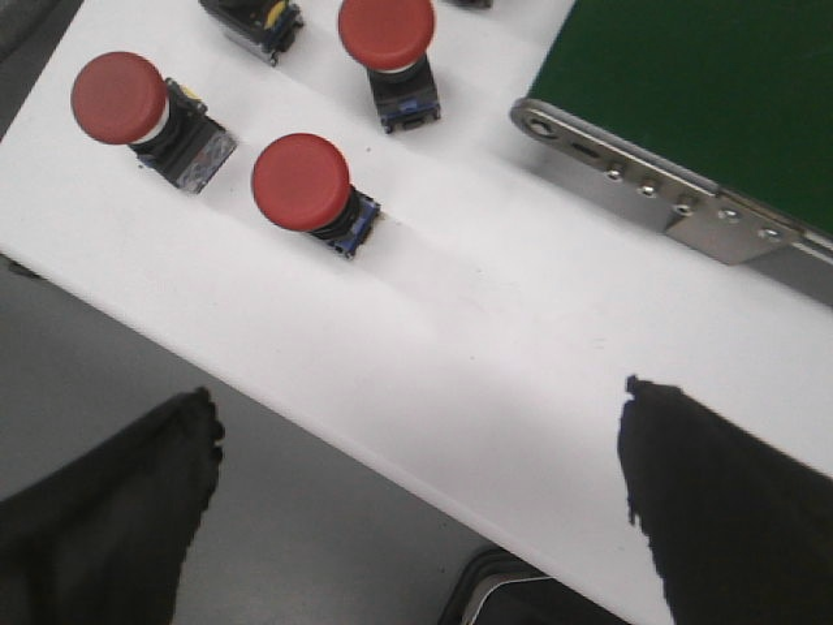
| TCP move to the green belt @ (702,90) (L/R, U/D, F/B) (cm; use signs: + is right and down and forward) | 11, -6, 15 |
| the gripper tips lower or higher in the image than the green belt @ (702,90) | lower |
